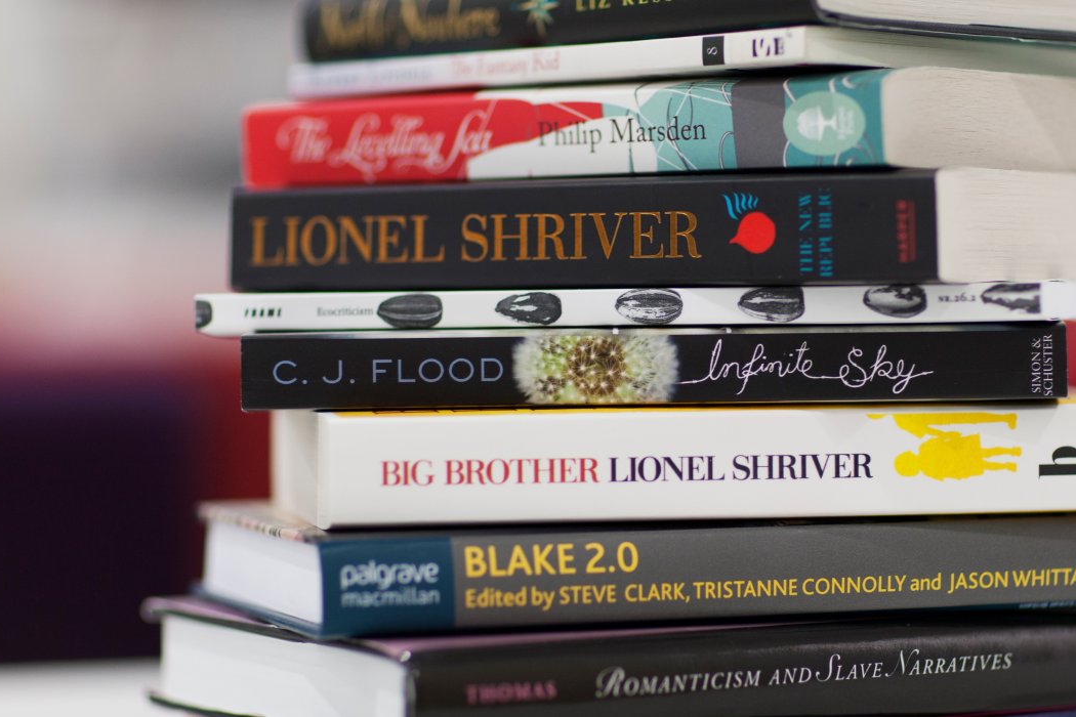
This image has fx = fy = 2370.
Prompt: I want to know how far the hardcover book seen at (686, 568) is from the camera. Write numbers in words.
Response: fifty-six centimetres

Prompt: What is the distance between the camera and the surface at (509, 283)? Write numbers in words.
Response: fifty-eight centimetres

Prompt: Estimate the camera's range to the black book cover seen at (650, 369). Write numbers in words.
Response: fifty-seven centimetres

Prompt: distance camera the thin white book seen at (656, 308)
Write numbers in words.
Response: fifty-eight centimetres

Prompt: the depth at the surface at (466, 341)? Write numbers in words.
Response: fifty-seven centimetres

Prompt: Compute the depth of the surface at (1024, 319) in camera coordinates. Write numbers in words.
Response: fifty-eight centimetres

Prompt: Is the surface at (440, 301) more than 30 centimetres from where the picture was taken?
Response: yes

